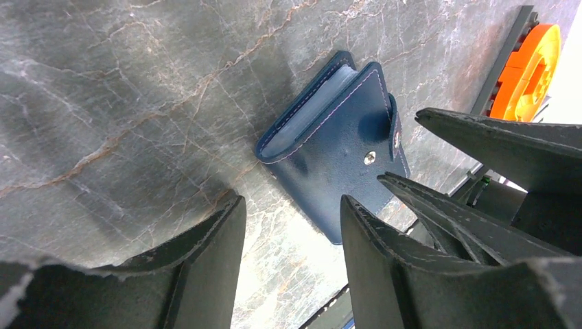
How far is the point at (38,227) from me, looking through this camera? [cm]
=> ~9.9 centimeters
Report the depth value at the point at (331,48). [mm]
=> ~154 millimeters
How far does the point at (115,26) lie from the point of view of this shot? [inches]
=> ~3.6 inches
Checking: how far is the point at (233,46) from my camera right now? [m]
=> ~0.120 meters
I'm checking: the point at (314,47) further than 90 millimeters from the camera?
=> Yes
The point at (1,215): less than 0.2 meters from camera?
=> Yes
